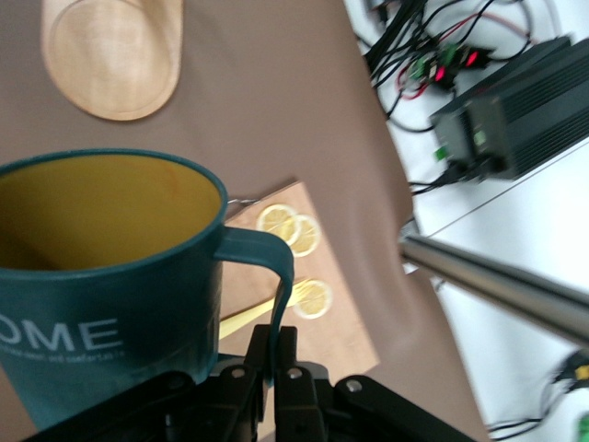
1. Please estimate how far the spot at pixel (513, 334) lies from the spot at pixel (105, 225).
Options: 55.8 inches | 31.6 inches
31.6 inches
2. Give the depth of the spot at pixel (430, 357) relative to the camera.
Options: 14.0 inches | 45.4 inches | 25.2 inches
25.2 inches
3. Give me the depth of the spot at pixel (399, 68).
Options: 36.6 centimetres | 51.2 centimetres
51.2 centimetres
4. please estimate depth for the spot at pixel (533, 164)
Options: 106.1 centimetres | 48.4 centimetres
48.4 centimetres
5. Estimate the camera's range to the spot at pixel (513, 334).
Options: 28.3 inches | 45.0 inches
28.3 inches
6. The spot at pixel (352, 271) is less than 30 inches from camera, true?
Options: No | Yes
Yes
